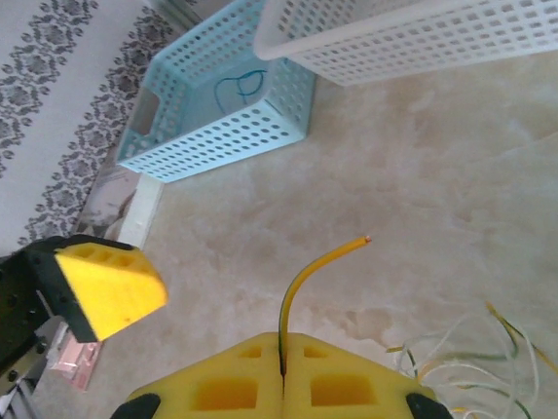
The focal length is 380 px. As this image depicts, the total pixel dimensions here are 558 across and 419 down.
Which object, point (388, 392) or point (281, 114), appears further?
point (281, 114)

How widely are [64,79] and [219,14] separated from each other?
1.023ft

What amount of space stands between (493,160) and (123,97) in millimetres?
650

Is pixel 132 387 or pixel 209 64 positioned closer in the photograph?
pixel 132 387

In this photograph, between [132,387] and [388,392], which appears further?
[132,387]

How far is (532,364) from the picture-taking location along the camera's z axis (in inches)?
8.79

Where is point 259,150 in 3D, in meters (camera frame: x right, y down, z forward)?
(-0.023, -0.070, 0.458)

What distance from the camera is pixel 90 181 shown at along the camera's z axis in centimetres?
69.1

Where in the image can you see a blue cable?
(241, 83)

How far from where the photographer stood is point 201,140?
0.448 m

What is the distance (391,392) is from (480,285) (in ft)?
0.745

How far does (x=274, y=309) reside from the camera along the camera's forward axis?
14.23 inches

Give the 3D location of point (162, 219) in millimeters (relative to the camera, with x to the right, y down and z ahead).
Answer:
(-170, 15, 558)

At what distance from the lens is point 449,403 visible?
0.791ft

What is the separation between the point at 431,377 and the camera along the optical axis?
253 millimetres

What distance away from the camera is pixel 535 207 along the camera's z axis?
25.5 centimetres

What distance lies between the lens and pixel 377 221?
0.329 metres

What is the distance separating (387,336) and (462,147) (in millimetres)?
160
